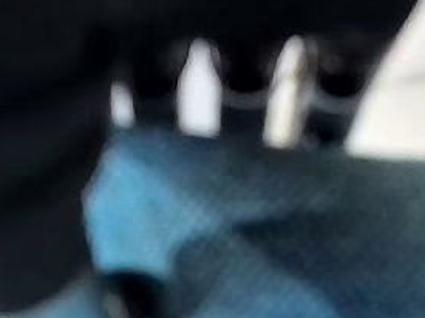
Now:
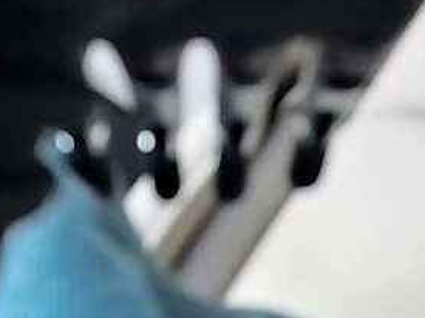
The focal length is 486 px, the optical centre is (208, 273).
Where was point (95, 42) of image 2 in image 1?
on the gripper
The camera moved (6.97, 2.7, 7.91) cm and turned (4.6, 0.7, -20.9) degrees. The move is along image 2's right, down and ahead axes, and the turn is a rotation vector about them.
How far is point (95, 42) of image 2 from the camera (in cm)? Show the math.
Same point in image 1: it moves with the camera, so can't triangulate
Estimated depth ≈ 5.8 cm
